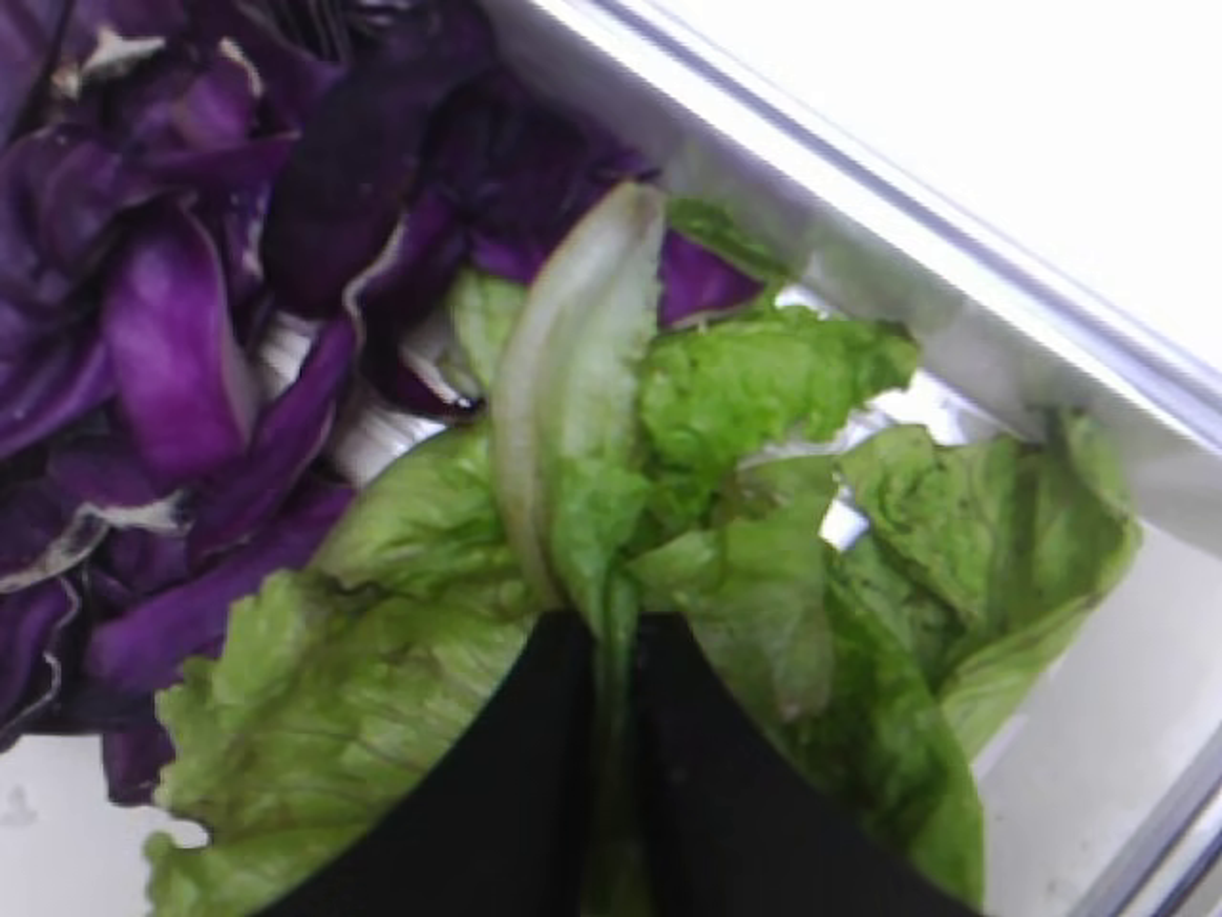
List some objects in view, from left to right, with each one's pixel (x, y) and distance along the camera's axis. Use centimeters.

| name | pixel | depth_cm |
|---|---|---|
| purple cabbage piece | [31, 31] | 13.0 |
| purple cabbage piece | [35, 623] | 13.8 |
| purple cabbage piece | [46, 533] | 14.0 |
| purple cabbage piece | [56, 384] | 13.7 |
| purple cabbage piece | [104, 472] | 14.0 |
| purple cabbage piece | [134, 755] | 13.9 |
| purple cabbage piece | [140, 652] | 13.9 |
| purple cabbage piece | [146, 564] | 14.2 |
| purple cabbage piece | [188, 394] | 13.1 |
| purple cabbage piece | [294, 81] | 12.5 |
| purple cabbage piece | [296, 426] | 13.5 |
| purple cabbage piece | [342, 193] | 11.8 |
| purple cabbage piece | [520, 170] | 11.9 |
| purple cabbage piece | [699, 285] | 12.9 |

